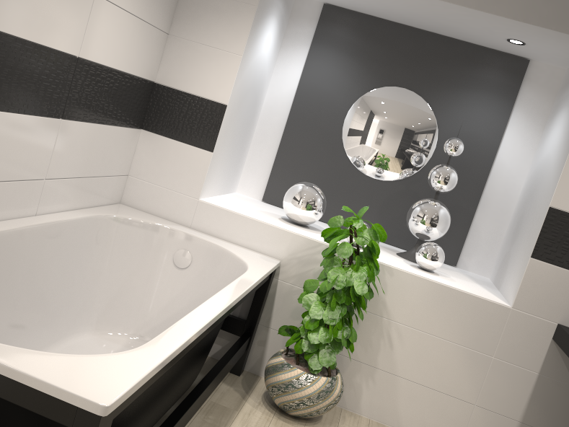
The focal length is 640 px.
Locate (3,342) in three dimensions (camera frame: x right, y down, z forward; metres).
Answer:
(-1.17, 0.54, 2.64)

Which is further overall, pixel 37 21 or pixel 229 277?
pixel 229 277

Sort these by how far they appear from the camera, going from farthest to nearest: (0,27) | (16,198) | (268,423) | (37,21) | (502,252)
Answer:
(502,252) → (268,423) → (16,198) → (37,21) → (0,27)

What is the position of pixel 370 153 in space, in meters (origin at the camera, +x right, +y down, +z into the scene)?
(0.56, -0.39, 4.22)

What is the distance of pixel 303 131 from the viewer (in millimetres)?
4318

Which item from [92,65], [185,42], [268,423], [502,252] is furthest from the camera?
[502,252]

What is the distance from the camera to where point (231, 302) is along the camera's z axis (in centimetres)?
250

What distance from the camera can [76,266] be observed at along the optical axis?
3.15 m

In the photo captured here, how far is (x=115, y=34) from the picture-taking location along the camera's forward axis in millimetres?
2993

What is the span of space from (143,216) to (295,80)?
149cm

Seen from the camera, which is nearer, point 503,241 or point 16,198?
point 16,198

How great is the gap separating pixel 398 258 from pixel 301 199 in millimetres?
677

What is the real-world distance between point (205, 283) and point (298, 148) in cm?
132

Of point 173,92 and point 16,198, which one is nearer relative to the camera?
point 16,198

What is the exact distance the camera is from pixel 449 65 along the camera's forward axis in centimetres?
412

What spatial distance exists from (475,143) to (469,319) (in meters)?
1.26

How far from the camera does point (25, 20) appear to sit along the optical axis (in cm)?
231

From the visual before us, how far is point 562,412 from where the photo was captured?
338 cm

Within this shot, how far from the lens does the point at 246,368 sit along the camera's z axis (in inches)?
144

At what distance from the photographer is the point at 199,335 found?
6.92ft

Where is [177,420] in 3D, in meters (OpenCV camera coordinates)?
(-0.40, 0.76, 2.36)

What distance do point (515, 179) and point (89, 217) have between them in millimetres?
2647

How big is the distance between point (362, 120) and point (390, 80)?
1.03ft
